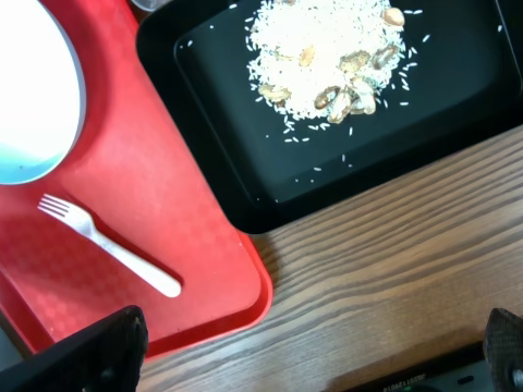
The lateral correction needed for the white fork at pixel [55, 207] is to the left.
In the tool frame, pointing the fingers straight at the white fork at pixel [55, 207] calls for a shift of 26.1 centimetres left and 8.5 centimetres down.
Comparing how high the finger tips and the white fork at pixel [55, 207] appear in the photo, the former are lower.
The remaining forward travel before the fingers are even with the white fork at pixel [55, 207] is 23.9 centimetres.
